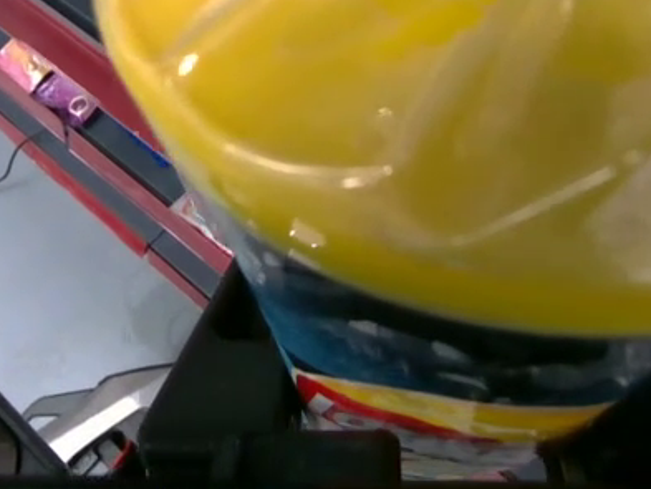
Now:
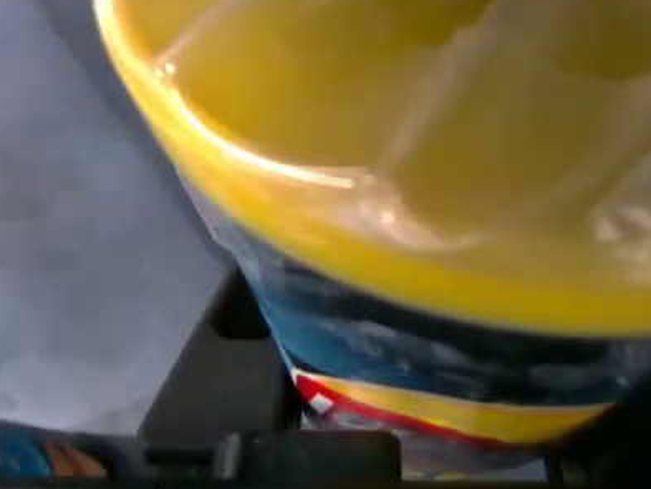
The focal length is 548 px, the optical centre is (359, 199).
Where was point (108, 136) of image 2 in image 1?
out of view
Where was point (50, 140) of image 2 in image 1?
out of view
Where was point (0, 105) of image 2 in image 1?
out of view
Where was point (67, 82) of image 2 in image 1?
out of view
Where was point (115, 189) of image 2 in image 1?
out of view
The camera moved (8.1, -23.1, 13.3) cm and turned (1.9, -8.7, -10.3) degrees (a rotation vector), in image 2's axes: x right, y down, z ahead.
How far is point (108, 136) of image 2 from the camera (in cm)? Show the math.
In image 1: out of view, so can't triangulate
Depth by eye ≈ 31.5 cm
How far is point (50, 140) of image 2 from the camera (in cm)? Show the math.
In image 1: out of view, so can't triangulate
Depth by eye ≈ 31.8 cm
